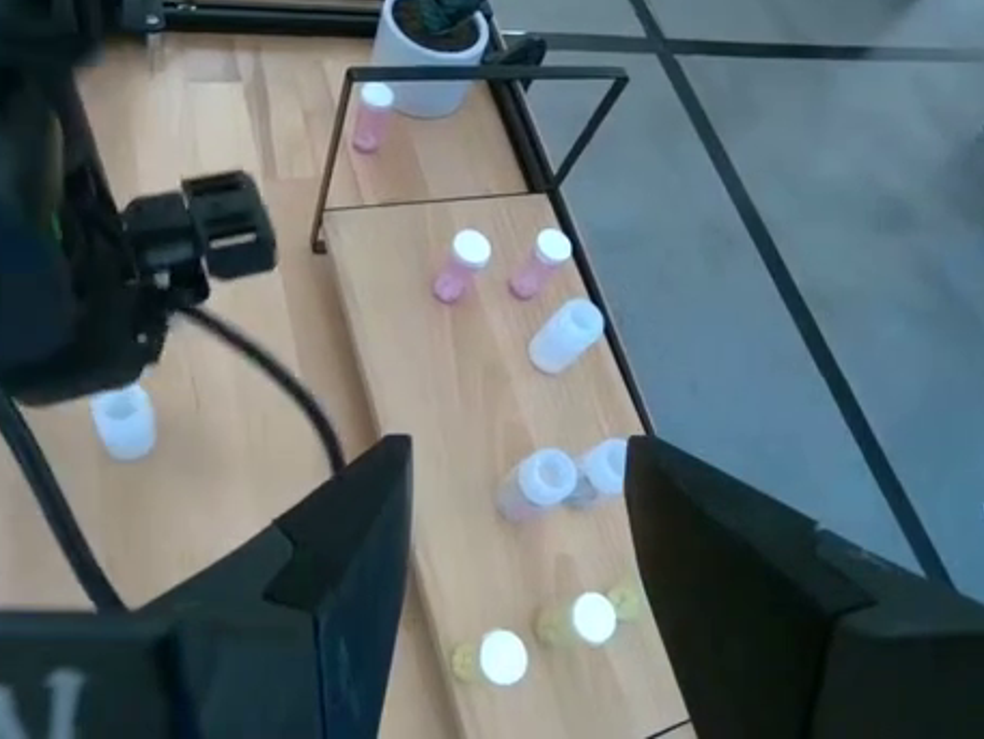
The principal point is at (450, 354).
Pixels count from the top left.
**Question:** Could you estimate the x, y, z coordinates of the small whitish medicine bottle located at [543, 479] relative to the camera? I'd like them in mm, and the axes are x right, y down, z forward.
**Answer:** 61, 81, 415

